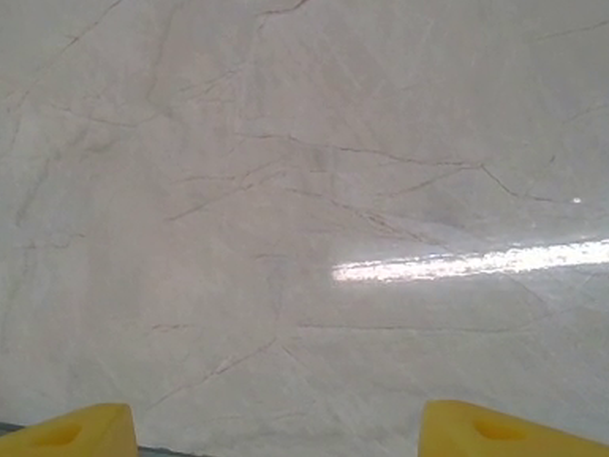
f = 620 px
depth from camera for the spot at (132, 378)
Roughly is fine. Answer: approx. 39 centimetres
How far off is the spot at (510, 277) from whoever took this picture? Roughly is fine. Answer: approx. 24 centimetres
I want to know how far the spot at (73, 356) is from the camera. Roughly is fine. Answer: approx. 41 centimetres
